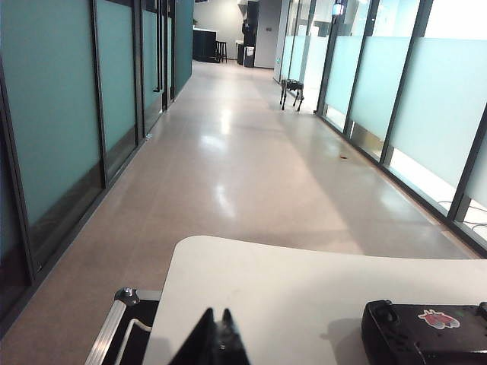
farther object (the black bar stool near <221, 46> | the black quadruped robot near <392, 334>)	the black bar stool
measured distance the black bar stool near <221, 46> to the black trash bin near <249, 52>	0.555 m
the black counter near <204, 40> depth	6.566 m
